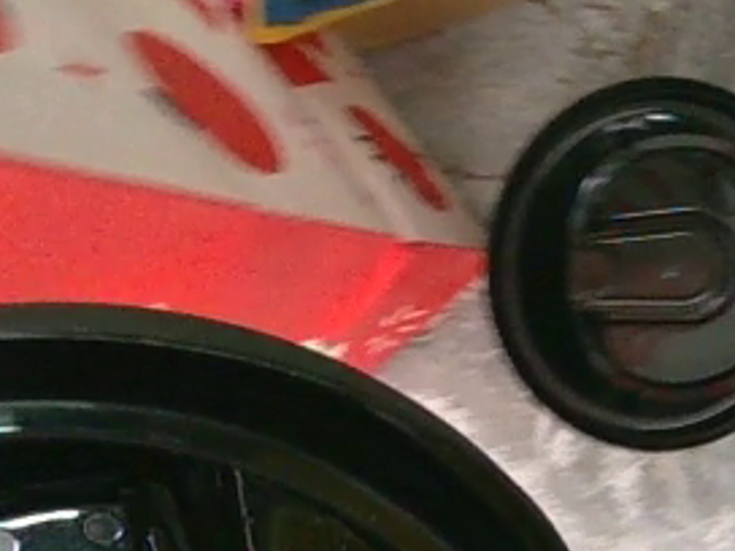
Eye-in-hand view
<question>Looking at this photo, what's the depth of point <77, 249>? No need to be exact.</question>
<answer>roughly 7 in</answer>
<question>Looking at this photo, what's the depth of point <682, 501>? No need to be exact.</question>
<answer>roughly 11 in</answer>
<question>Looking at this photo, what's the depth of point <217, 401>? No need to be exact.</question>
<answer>roughly 3 in</answer>
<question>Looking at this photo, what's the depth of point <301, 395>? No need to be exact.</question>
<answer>roughly 3 in</answer>
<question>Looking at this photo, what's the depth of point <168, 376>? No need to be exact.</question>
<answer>roughly 3 in</answer>
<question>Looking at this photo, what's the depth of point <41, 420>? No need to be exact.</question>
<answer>roughly 3 in</answer>
